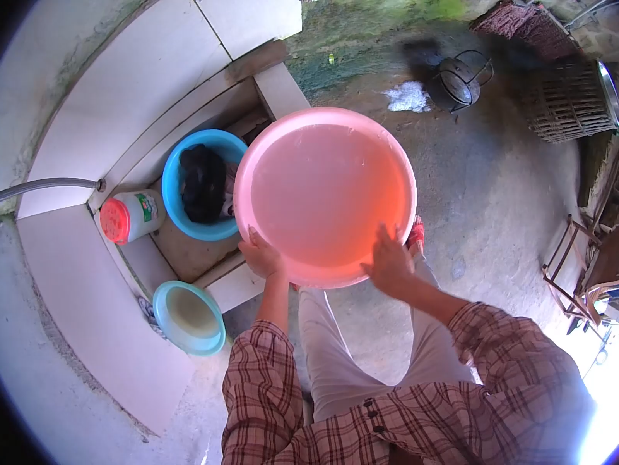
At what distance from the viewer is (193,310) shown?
2.289 ft

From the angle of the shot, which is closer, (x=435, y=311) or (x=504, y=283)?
(x=435, y=311)

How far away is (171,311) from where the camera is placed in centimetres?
66.2

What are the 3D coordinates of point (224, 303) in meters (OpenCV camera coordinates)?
(-0.270, 0.226, 0.698)

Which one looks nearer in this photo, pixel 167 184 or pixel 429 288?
pixel 429 288

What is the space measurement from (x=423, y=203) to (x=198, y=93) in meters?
1.010

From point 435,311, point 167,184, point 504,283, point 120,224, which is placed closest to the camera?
point 435,311

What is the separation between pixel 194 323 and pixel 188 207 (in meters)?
0.392

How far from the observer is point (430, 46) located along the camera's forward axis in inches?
31.98

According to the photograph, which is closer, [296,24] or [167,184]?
[296,24]

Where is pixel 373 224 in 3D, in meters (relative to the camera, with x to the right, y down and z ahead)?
(0.144, -0.018, 0.526)

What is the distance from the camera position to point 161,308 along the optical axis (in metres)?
0.634

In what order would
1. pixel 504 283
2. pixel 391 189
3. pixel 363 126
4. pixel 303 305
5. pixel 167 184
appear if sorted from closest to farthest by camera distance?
pixel 363 126 < pixel 391 189 < pixel 167 184 < pixel 303 305 < pixel 504 283

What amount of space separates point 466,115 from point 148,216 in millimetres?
1518

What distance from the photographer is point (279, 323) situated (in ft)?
1.314

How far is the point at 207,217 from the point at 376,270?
58.9 cm

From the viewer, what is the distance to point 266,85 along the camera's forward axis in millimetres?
555

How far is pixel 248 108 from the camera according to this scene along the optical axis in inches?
28.79

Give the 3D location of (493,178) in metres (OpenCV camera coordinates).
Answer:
(0.972, -0.276, 0.967)

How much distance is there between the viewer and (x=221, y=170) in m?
0.744

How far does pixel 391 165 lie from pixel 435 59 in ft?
3.112

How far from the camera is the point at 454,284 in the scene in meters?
1.082

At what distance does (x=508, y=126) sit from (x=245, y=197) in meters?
1.499
